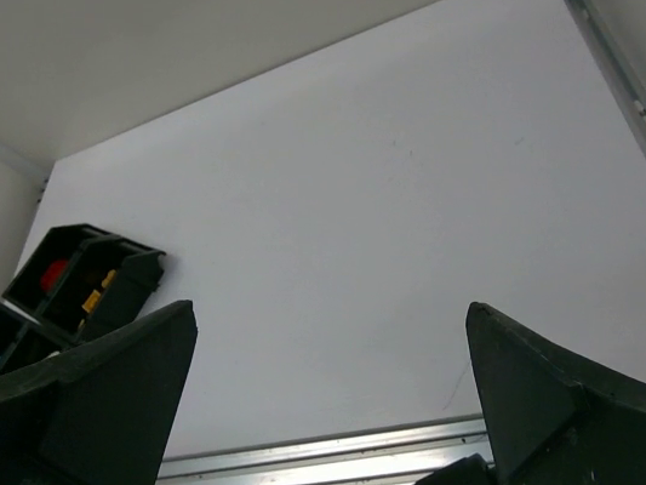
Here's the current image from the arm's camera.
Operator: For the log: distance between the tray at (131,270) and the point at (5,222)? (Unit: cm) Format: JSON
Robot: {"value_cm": 53.7}
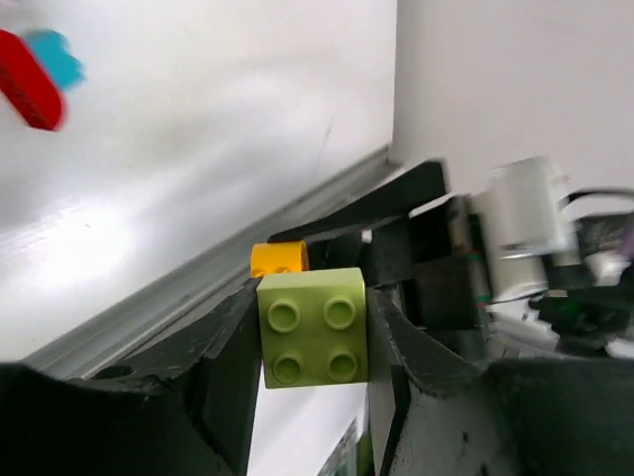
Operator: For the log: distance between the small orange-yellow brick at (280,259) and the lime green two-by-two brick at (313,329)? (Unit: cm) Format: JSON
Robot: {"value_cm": 14.5}
